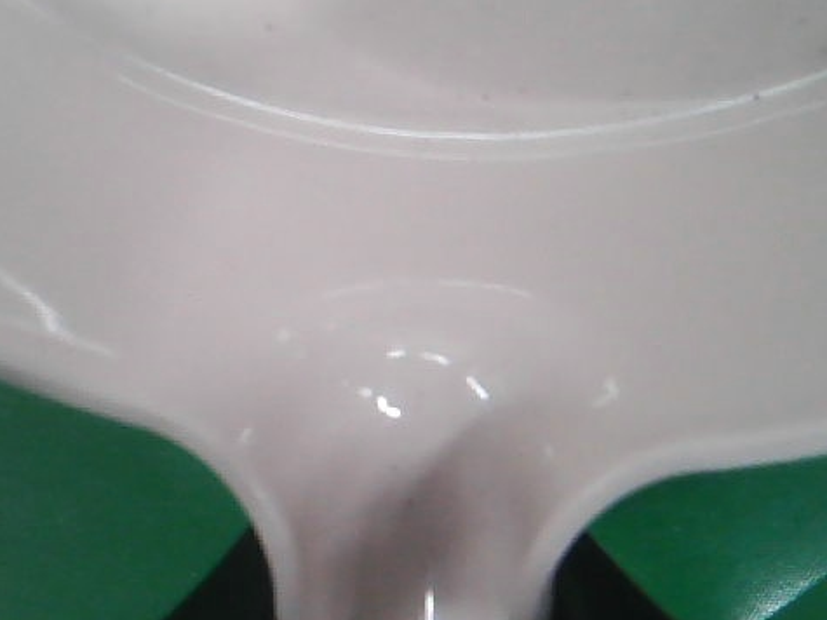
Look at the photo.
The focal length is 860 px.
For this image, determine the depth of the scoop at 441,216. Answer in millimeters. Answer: 116
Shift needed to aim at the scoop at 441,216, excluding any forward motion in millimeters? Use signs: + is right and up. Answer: [4, 44]
